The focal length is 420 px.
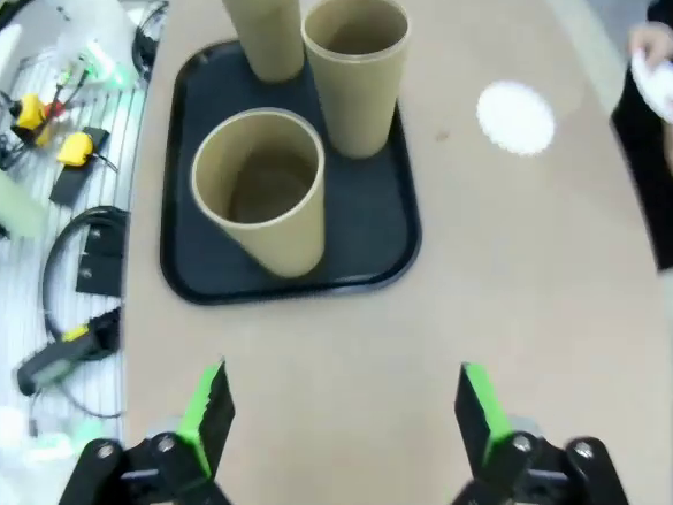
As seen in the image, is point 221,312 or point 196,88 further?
point 196,88

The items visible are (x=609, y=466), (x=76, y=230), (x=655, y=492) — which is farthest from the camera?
(x=76, y=230)

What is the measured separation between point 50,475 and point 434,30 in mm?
772

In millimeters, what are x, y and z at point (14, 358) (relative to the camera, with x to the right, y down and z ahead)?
(-536, 174, 531)

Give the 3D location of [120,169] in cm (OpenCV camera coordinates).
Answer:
(-36.1, -14.0, 62.6)

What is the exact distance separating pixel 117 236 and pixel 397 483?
1.655ft

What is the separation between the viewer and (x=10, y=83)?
0.724 m

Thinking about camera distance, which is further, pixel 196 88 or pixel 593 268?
pixel 196 88

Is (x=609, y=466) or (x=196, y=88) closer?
(x=609, y=466)

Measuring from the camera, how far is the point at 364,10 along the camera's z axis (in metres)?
0.320

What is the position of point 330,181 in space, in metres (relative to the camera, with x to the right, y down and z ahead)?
(-0.006, -0.074, 0.429)

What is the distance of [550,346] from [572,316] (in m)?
0.041

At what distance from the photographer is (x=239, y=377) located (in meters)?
0.374

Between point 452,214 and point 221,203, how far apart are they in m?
0.232

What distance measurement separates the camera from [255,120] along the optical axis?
0.905 feet

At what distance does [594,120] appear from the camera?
0.442 m

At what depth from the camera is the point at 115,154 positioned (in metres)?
0.636

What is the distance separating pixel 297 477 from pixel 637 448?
1.178 ft

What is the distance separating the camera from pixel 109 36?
0.617 m

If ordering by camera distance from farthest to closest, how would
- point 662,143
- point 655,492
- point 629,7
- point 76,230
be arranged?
point 629,7 > point 76,230 > point 662,143 > point 655,492

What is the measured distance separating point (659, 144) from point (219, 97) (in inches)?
24.96

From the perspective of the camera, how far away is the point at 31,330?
0.545 meters

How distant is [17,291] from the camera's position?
567 millimetres
